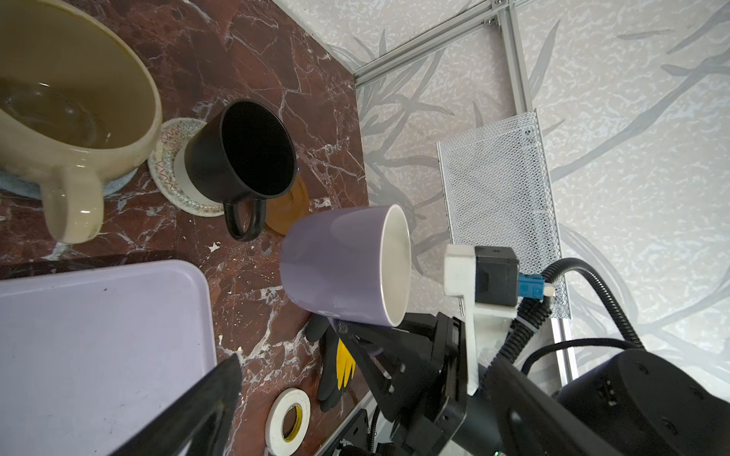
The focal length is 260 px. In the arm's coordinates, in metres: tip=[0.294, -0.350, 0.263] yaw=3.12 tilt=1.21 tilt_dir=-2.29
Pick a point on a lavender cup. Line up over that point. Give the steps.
Lavender cup: pixel (346, 249)
Where the gripper would land: (102, 347)
Error right in the picture ≈ 0.052 m
Error up in the picture ≈ 0.062 m
Picture right, in the arm's axes = (cos(yaw), sin(yaw)) = (cos(3.12), sin(3.12)) = (-1.000, 0.022)
Picture up, in the arm's axes = (-sin(yaw), cos(yaw)) = (-0.022, -1.000)
Move = error right · picture right + error up · picture up = 0.052 · (-1.000, 0.022) + 0.062 · (-0.022, -1.000) = (-0.053, -0.061) m
Target = tip + move = (0.294, -0.350) + (-0.053, -0.061) = (0.241, -0.411) m
Length of the move = √((-0.053)² + (-0.061)²) = 0.081 m
Lined up to begin with (within 0.02 m)? 0.081 ≥ 0.02, so no
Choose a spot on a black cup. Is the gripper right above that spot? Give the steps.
Black cup: pixel (239, 154)
Where the gripper would land: (102, 347)
Error right in the picture ≈ 0.064 m
Error up in the picture ≈ 0.197 m
Picture right, in the arm's axes = (cos(yaw), sin(yaw)) = (cos(3.12), sin(3.12)) = (-1.000, 0.022)
Picture up, in the arm's axes = (-sin(yaw), cos(yaw)) = (-0.022, -1.000)
Move = error right · picture right + error up · picture up = 0.064 · (-1.000, 0.022) + 0.197 · (-0.022, -1.000) = (-0.068, -0.196) m
Target = tip + move = (0.294, -0.350) + (-0.068, -0.196) = (0.226, -0.546) m
Length of the move = √((-0.068)² + (-0.196)²) = 0.207 m
Lined up (within 0.02 m)? 0.207 ≥ 0.02, so no
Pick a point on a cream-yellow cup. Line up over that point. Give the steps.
Cream-yellow cup: pixel (80, 97)
Where the gripper would land: (102, 347)
Error right in the picture ≈ -0.064 m
Error up in the picture ≈ 0.179 m
Picture right, in the arm's axes = (cos(yaw), sin(yaw)) = (cos(3.12), sin(3.12)) = (-1.000, 0.022)
Picture up, in the arm's axes = (-sin(yaw), cos(yaw)) = (-0.022, -1.000)
Move = error right · picture right + error up · picture up = -0.064 · (-1.000, 0.022) + 0.179 · (-0.022, -1.000) = (0.060, -0.180) m
Target = tip + move = (0.294, -0.350) + (0.060, -0.180) = (0.354, -0.530) m
Length of the move = √(0.060² + (-0.180)²) = 0.190 m
Lined up to begin with (within 0.02 m)? 0.190 ≥ 0.02, so no
